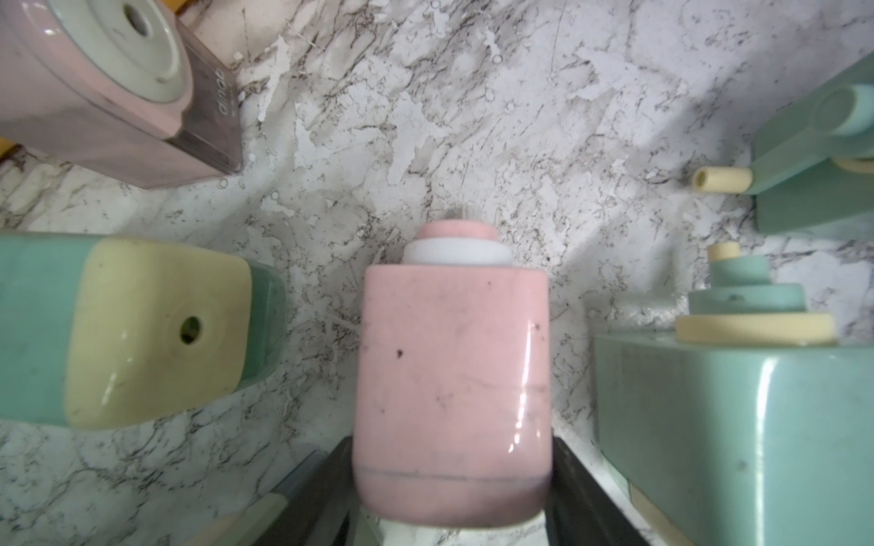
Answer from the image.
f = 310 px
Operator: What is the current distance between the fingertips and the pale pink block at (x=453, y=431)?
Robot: 0.028 meters
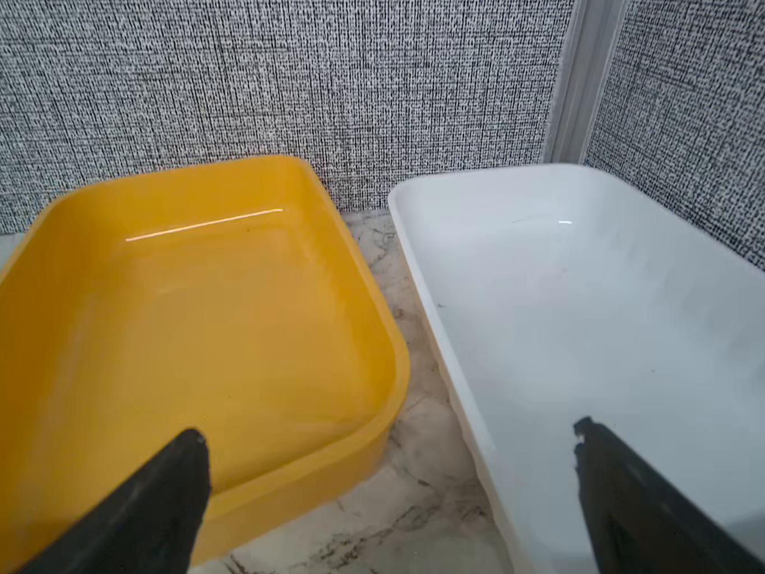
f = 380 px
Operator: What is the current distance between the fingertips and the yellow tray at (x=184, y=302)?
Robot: 0.328 meters
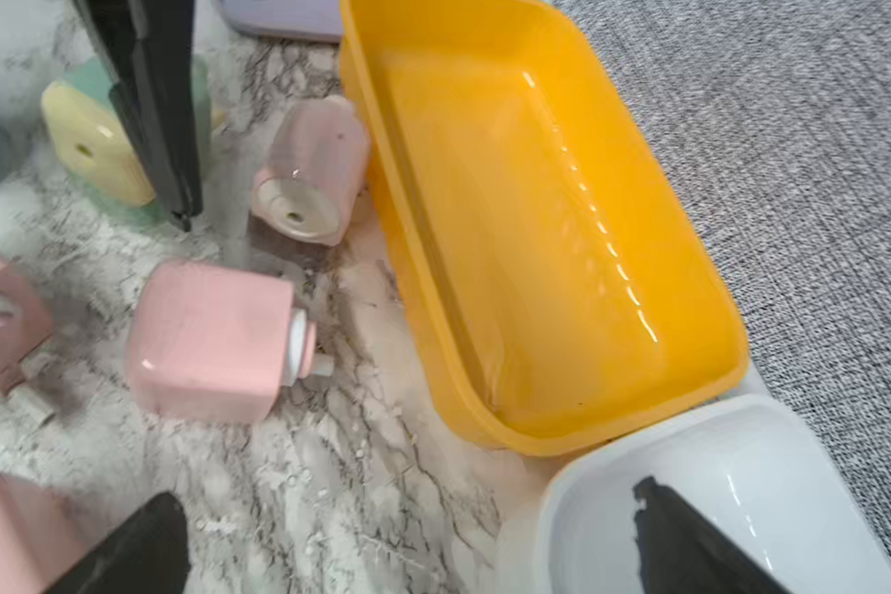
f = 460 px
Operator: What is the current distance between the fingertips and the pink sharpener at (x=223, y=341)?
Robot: 0.134 meters
